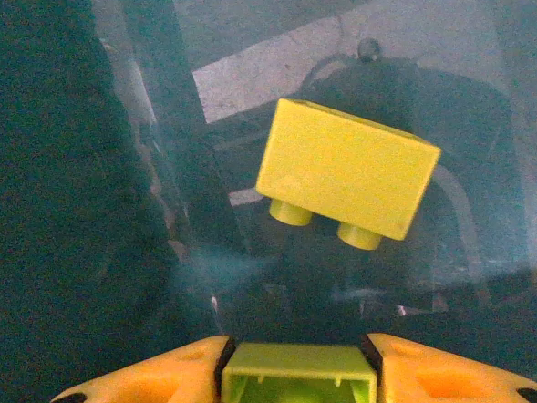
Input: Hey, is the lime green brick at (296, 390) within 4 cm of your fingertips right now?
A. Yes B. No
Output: A
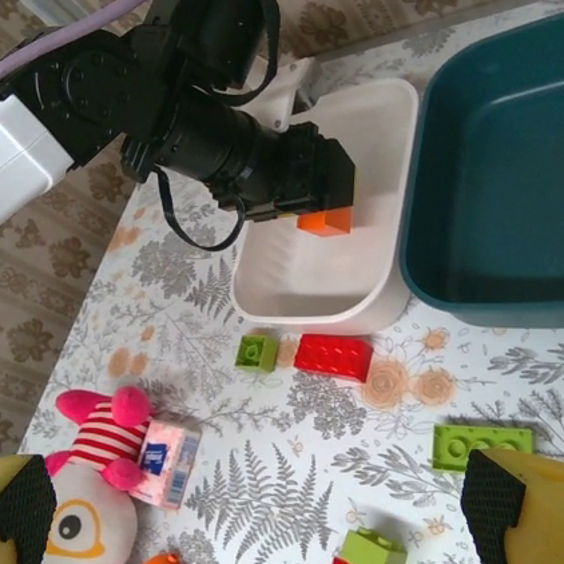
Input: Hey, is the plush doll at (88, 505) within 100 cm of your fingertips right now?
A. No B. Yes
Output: B
